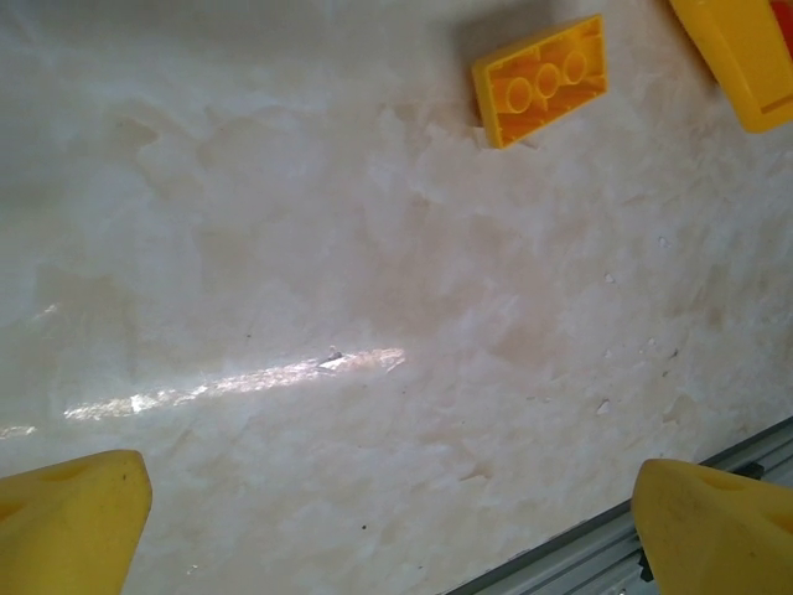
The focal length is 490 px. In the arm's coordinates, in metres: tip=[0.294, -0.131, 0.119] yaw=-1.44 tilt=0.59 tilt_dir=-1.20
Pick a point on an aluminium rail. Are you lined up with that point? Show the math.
Aluminium rail: at (595, 558)
Going straight down, the gripper lands at: (235, 317)
Gap right in the picture ≈ 0.272 m
Gap up in the picture ≈ -0.268 m
Picture right, in the arm's axes = (cos(yaw), sin(yaw)) = (cos(-1.44), sin(-1.44)) = (0.130, -0.991)
Picture up, in the arm's axes = (-sin(yaw), cos(yaw)) = (0.991, 0.130)
Move = gap right × picture right + gap up × picture up = 0.272 × (0.130, -0.991) + (-0.268) × (0.991, 0.130) = (-0.230, -0.304) m
New position = tip + move = (0.294, -0.131) + (-0.230, -0.304) = (0.064, -0.435) m
Distance to move = √((-0.230)² + (-0.304)²) = 0.381 m
Lined up (within 0.02 m)? 0.381 ≥ 0.02, so no
